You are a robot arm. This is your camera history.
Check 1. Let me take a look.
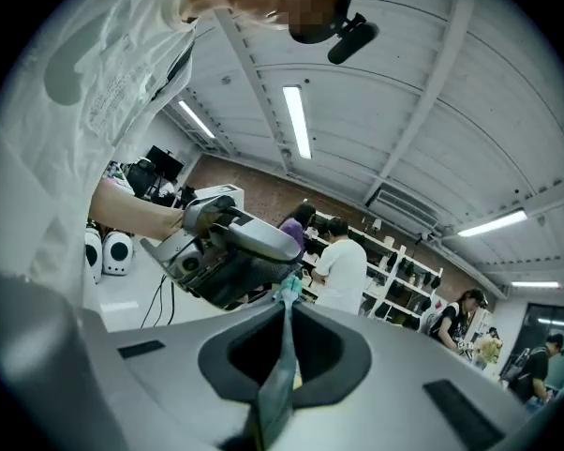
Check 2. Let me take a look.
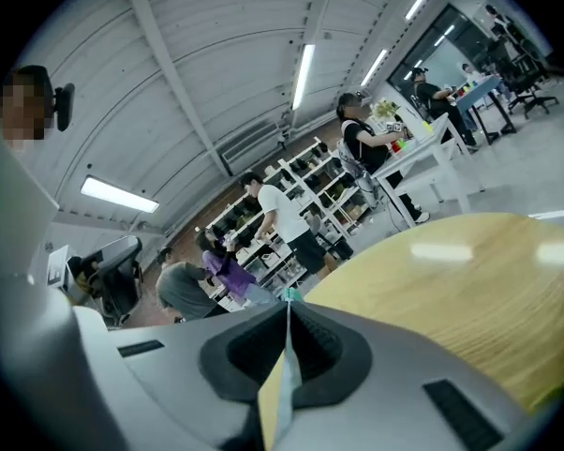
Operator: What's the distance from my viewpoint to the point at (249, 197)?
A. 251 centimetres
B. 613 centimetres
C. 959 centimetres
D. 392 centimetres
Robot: A
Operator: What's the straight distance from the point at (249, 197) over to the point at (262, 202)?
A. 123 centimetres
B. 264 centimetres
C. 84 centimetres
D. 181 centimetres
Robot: A
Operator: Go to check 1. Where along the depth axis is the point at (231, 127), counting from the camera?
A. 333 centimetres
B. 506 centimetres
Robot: A
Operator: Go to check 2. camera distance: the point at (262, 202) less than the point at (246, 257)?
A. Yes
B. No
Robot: A
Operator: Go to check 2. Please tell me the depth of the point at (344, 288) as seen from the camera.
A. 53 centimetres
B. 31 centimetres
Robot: B
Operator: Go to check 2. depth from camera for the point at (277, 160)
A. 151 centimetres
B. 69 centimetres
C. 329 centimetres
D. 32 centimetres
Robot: C
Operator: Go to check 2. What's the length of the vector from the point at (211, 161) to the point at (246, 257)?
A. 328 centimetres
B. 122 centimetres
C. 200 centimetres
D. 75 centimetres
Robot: C
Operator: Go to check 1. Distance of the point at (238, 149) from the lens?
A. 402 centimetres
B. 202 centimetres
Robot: A
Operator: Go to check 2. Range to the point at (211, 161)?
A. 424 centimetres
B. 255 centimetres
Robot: B
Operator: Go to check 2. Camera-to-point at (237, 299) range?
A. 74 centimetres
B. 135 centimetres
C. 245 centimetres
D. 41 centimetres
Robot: C
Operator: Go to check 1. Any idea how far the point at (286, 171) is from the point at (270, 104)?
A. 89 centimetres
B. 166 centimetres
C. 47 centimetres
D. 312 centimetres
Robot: B
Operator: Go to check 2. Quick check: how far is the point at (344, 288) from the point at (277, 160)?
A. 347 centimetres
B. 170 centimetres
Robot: A
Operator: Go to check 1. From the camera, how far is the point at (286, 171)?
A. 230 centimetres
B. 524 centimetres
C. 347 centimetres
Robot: C
